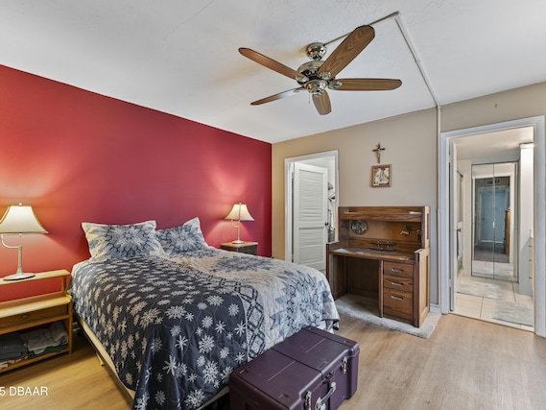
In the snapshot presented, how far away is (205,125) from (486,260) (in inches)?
213

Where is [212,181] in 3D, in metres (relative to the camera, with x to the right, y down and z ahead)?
(-0.93, -0.36, 3.99)

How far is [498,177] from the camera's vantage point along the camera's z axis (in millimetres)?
4448

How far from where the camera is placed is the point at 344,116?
137 inches

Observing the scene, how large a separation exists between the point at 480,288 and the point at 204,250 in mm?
4293

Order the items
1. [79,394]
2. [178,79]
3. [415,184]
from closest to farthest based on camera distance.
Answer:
[79,394] → [178,79] → [415,184]

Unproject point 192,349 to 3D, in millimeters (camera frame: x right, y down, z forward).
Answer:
(-421, 759, 1350)

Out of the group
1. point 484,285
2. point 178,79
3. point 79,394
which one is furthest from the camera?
point 484,285

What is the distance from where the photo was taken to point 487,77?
2406 millimetres

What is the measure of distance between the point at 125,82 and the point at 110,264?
181cm

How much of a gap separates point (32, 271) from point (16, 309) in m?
0.50

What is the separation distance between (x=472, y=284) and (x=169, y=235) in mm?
4816

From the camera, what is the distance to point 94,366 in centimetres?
214

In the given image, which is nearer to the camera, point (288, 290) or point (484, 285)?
point (288, 290)

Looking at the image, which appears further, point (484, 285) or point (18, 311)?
point (484, 285)

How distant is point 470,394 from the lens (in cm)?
174

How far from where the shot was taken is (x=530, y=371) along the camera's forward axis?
197 centimetres

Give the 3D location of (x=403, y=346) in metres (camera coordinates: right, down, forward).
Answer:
(1.22, 1.31, 2.36)

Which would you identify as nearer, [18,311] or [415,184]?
[18,311]

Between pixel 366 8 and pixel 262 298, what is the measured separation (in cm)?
200

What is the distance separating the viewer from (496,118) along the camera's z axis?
2.72 meters

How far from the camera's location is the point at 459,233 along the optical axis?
473cm

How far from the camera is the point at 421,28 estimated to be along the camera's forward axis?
1.78 meters
